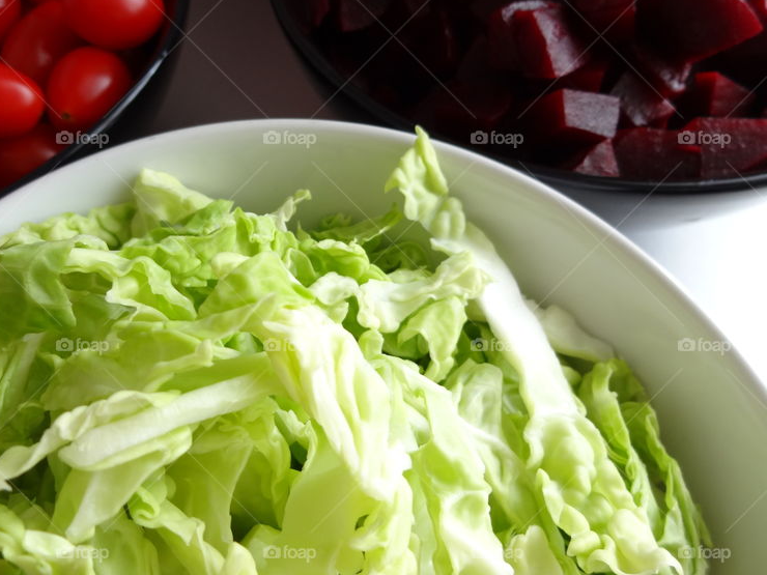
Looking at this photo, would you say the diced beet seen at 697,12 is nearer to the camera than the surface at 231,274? no
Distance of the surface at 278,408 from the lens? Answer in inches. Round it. 10
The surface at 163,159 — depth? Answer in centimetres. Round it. 28
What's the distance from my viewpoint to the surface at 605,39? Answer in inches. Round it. 13
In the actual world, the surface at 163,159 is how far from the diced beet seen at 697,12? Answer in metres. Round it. 0.13
